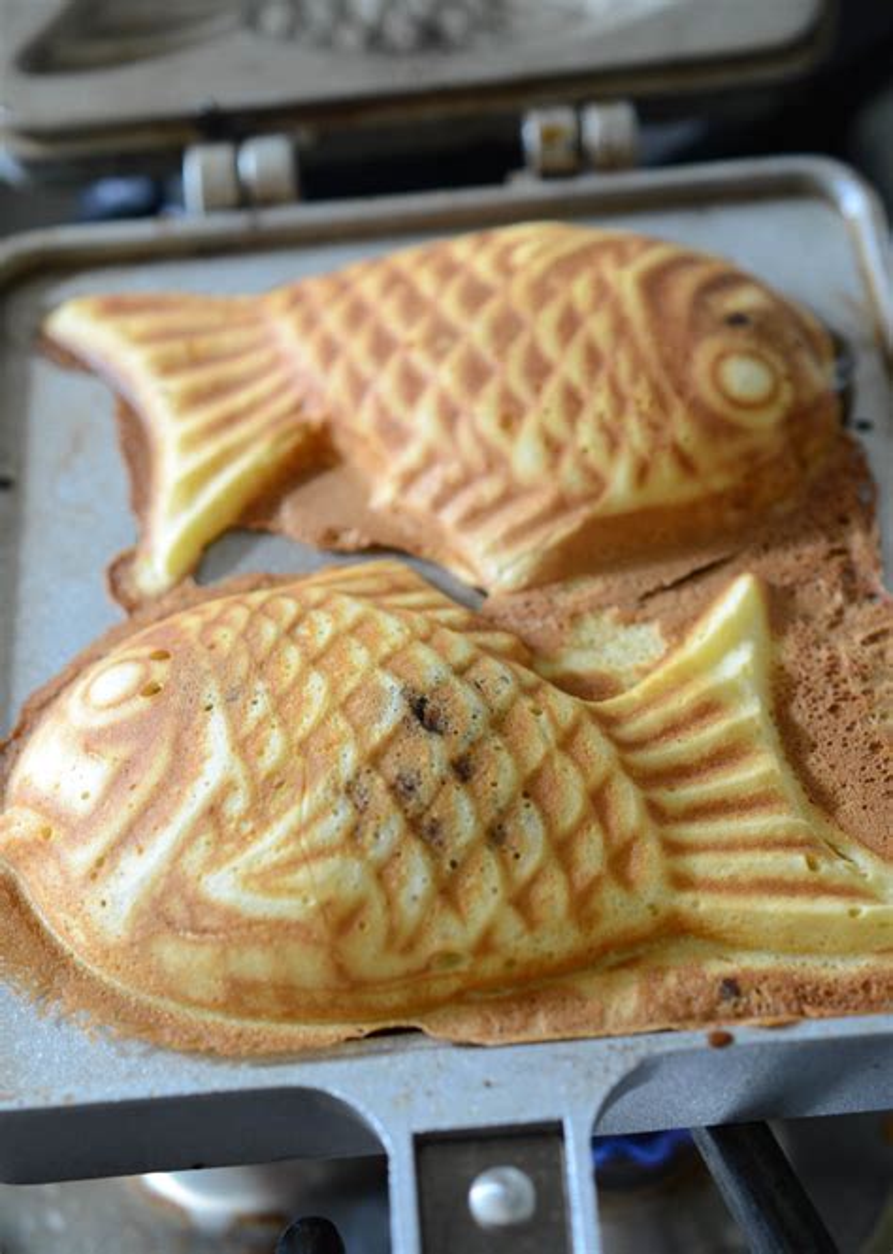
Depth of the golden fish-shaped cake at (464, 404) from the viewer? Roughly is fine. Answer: About 38 cm.
